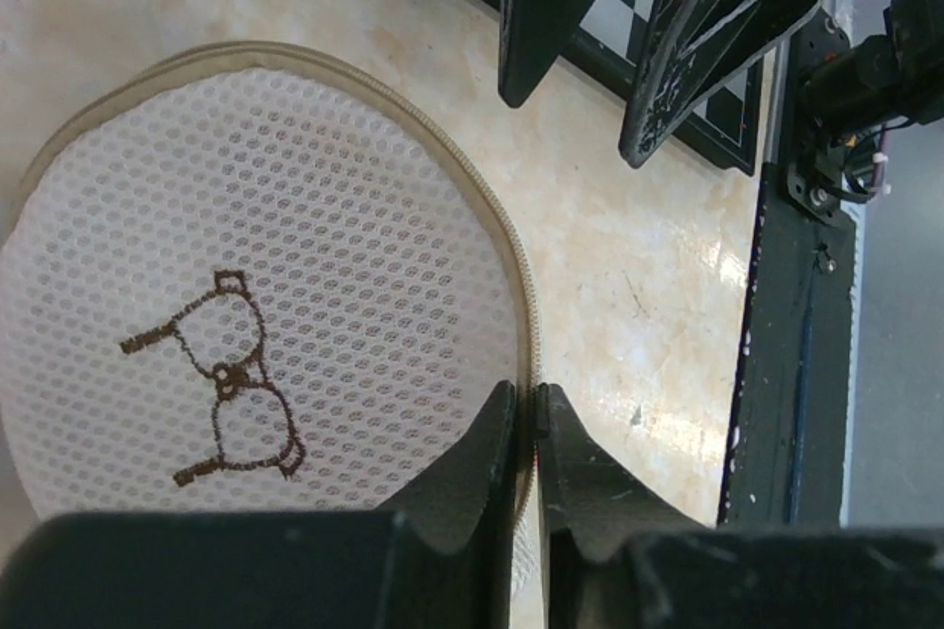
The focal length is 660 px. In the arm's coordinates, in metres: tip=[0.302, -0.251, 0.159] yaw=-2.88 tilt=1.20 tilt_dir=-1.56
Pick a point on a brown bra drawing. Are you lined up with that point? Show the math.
Brown bra drawing: pixel (255, 430)
Going straight down, the gripper lands at: (336, 438)
Gap right in the picture ≈ -0.048 m
Gap up in the picture ≈ -0.005 m
Picture right, in the arm's axes = (cos(yaw), sin(yaw)) = (cos(-2.88), sin(-2.88)) = (-0.966, -0.259)
Picture up, in the arm's axes = (-sin(yaw), cos(yaw)) = (0.259, -0.966)
Move = gap right × picture right + gap up × picture up = -0.048 × (-0.966, -0.259) + (-0.005) × (0.259, -0.966) = (0.045, 0.017) m
Goal = tip + move = (0.302, -0.251) + (0.045, 0.017) = (0.347, -0.234) m
Distance to move = √(0.045² + 0.017²) = 0.048 m
Lined up (within 0.02 m)? 0.048 ≥ 0.02, so no
